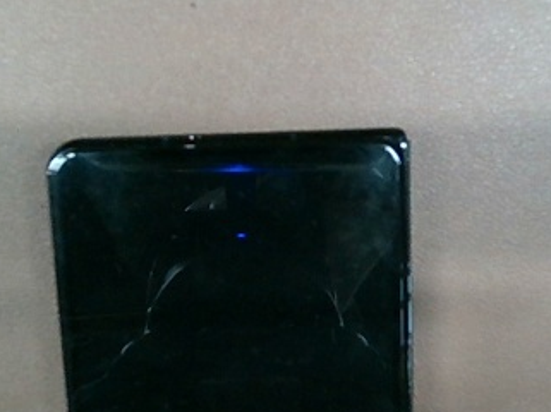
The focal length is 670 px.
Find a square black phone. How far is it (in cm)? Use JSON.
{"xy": [234, 268], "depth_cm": 13.0}
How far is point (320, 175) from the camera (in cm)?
12.8
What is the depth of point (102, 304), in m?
0.13
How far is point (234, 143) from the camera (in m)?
0.13
